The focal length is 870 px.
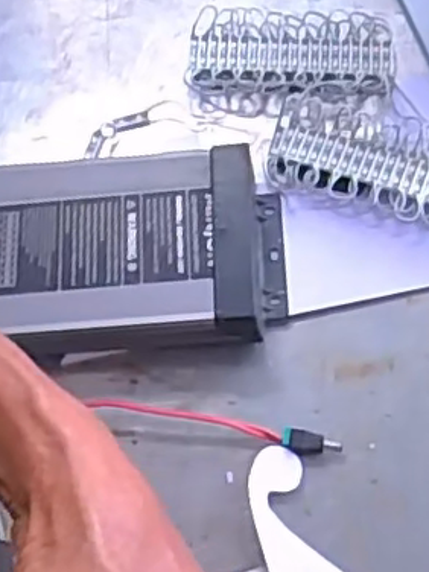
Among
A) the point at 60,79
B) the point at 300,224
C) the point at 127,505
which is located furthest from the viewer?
the point at 60,79

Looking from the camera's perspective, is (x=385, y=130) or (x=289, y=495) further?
(x=385, y=130)

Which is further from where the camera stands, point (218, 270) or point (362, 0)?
point (362, 0)

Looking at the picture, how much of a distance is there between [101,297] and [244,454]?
122 mm

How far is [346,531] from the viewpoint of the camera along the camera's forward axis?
493 mm

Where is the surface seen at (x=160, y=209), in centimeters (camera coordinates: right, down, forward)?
(-3.1, -4.5, 51.3)

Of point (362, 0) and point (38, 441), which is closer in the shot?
point (38, 441)

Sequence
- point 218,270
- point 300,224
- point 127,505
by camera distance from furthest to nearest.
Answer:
1. point 300,224
2. point 218,270
3. point 127,505

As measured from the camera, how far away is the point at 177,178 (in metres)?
0.517

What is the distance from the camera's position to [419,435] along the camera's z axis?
508 mm

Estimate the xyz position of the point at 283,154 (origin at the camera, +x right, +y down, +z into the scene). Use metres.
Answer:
(0.045, -0.086, 0.563)

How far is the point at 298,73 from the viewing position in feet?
1.893

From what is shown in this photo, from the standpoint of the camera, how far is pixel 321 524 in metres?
0.494

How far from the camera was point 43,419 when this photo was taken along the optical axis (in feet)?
1.004

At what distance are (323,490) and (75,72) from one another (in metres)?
0.325

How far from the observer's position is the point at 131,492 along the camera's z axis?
0.300 m

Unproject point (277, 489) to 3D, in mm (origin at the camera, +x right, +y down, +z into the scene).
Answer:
(36, 114, 499)

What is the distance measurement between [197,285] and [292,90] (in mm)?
166

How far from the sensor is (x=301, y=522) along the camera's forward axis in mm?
494

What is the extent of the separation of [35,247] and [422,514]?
0.879ft

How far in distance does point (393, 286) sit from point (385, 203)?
0.053 meters

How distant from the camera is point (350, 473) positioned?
50.4cm

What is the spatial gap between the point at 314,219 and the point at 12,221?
0.602 feet
